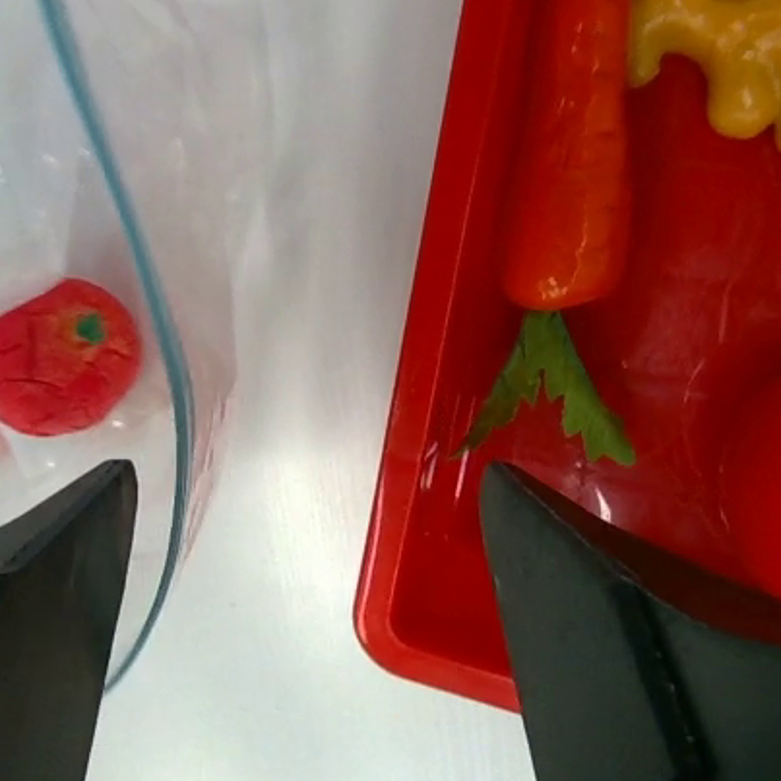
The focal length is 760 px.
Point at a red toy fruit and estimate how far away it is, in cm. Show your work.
Pixel: (62, 353)
Endpoints: (27, 300), (94, 423)
Size in pixels = √((94 − 27)² + (423 − 300)²) = 140 px
Physical size ≈ 5.4 cm
Depth = focal length × physical size / size in pixels = 760 × 5.4 / 140 = 29.3 cm
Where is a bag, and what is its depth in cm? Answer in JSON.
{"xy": [28, 124], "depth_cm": 34.3}
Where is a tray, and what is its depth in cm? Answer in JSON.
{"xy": [774, 264], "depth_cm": 26.0}
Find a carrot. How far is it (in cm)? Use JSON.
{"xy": [566, 221], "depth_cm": 24.2}
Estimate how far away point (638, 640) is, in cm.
7.9
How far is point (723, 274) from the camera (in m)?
0.265
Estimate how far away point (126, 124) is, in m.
0.328
